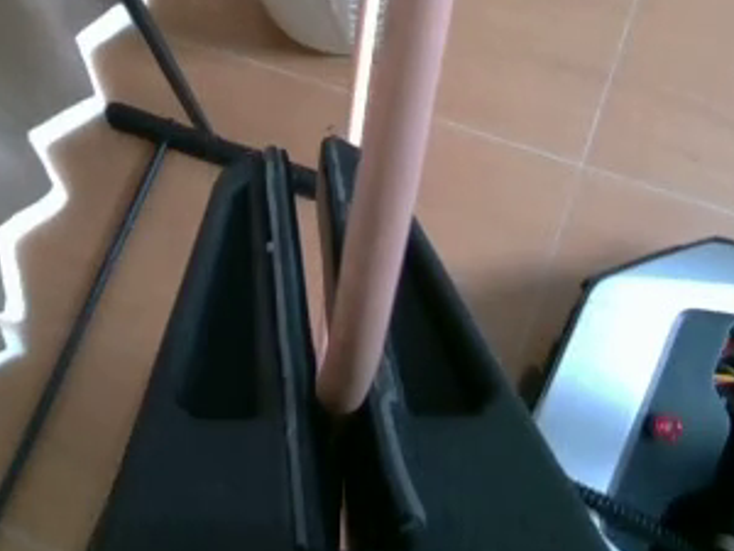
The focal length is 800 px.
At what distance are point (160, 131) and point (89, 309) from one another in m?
0.323

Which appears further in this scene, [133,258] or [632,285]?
[133,258]

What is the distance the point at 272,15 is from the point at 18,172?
1.616 ft

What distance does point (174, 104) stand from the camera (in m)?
1.358

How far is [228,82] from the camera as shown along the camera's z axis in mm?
1355

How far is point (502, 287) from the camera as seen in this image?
124.4 cm

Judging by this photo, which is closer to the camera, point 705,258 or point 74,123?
point 705,258

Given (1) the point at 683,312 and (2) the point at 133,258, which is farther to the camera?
(2) the point at 133,258

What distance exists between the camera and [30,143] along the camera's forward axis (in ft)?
4.082

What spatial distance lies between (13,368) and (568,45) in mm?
1045

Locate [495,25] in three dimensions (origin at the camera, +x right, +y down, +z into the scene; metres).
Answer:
(0.208, -0.413, 1.347)

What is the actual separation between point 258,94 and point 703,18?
2.358ft

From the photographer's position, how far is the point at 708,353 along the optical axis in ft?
3.157

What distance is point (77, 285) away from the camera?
1.288 m

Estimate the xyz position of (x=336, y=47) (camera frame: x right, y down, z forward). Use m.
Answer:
(-0.052, -0.374, 1.306)

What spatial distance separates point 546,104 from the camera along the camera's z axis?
131.3cm

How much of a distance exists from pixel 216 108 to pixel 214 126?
0.033 m

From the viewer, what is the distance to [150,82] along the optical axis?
1.370m

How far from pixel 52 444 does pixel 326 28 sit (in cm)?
78.8

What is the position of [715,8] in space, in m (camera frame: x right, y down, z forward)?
(0.545, -0.425, 1.338)

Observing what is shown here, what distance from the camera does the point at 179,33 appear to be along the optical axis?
54.44 inches
